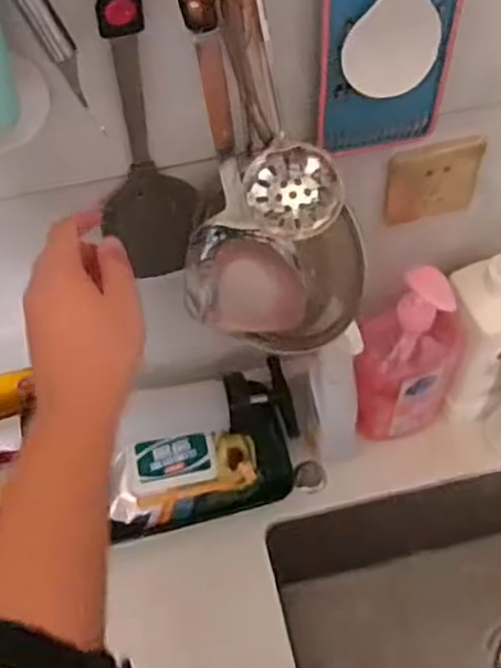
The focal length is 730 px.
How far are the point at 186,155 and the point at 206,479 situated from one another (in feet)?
1.239

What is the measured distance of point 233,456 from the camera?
2.713ft

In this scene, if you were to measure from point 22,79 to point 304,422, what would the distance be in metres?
0.515

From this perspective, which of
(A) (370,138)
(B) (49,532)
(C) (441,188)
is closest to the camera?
(B) (49,532)

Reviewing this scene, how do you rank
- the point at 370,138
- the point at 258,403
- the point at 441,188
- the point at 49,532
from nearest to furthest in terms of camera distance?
1. the point at 49,532
2. the point at 370,138
3. the point at 441,188
4. the point at 258,403

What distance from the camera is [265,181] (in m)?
0.522

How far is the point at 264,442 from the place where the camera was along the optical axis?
0.813 m

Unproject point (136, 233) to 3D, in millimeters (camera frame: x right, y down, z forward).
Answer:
(-92, -83, 579)

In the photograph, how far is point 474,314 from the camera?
733 mm

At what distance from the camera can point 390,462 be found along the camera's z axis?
0.866 metres

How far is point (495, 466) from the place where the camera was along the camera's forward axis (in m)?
0.840

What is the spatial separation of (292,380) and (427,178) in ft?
0.971

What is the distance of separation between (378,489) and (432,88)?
486mm

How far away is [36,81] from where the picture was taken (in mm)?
461

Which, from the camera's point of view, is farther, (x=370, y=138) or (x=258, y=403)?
(x=258, y=403)

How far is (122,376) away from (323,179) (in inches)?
7.76

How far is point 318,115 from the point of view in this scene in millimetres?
542

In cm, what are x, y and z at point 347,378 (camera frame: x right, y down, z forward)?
(9.7, 3.9, 75.6)

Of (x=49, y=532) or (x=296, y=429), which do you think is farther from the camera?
(x=296, y=429)

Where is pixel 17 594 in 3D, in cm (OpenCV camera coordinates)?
(-12.5, 13.5, 40.9)

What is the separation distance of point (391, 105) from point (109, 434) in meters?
0.320

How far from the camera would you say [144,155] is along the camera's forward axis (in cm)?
54.8
